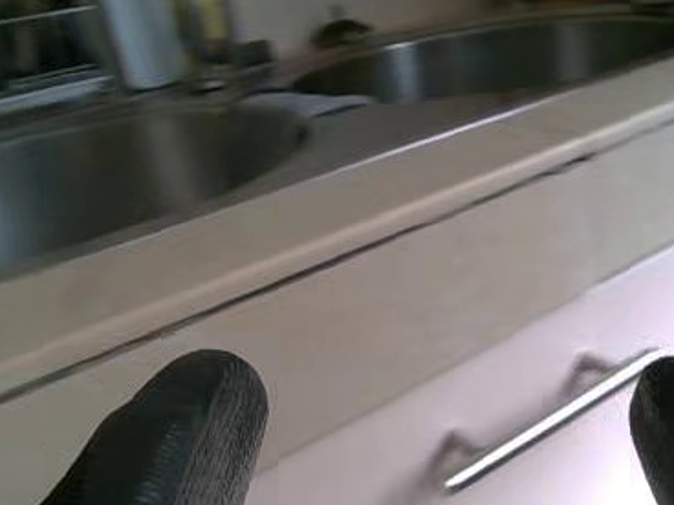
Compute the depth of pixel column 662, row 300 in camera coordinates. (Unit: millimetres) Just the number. 436
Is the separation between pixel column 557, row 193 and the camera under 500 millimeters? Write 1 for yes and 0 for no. 1
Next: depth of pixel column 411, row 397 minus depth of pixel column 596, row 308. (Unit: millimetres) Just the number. -59
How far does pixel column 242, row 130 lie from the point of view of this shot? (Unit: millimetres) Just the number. 652
